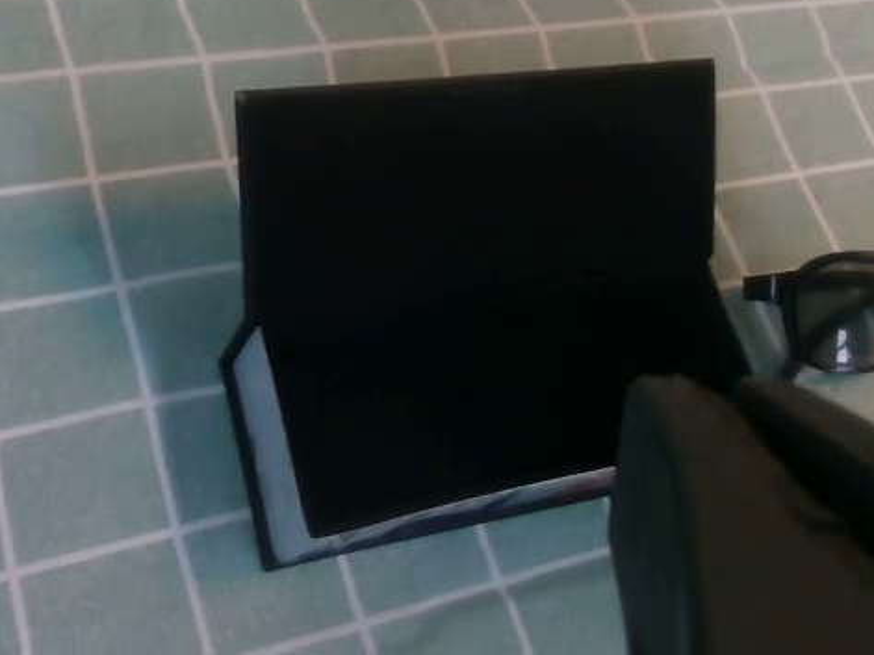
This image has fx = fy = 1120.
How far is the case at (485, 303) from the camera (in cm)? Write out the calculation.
Physical size ~ 15.8 cm
Edges: (236, 333), (713, 276)
Size in the image = sqrt((713 - 236)**2 + (333 - 276)**2) = 480 px
Distance from the camera = focal length * physical size / size in the image = 1120 * 15.8 / 480 = 36.9 cm
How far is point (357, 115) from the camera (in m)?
0.33
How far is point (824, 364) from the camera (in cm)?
41.3
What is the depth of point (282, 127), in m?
0.32
